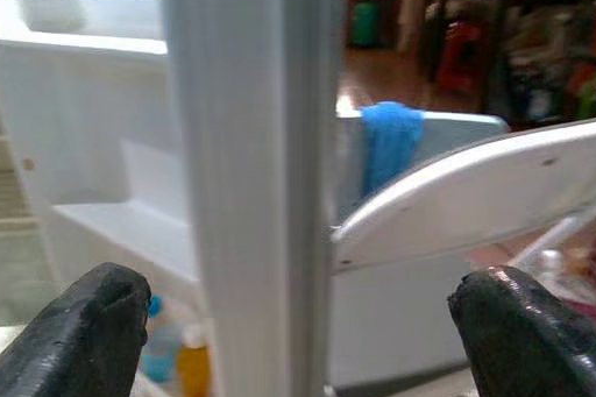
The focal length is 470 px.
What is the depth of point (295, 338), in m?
0.442
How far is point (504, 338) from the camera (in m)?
0.081
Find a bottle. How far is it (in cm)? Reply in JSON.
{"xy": [193, 366], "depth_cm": 55.5}
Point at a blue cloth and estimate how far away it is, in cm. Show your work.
Position in the image: (394, 127)
Edges: (367, 149), (416, 148)
Span in the image = √((416 − 367)² + (149 − 148)²) = 49 px
True span ≈ 8.2 cm
Depth = focal length × true span / span in the image = 470 × 8.2 / 49 = 78.7 cm
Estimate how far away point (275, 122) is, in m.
0.325
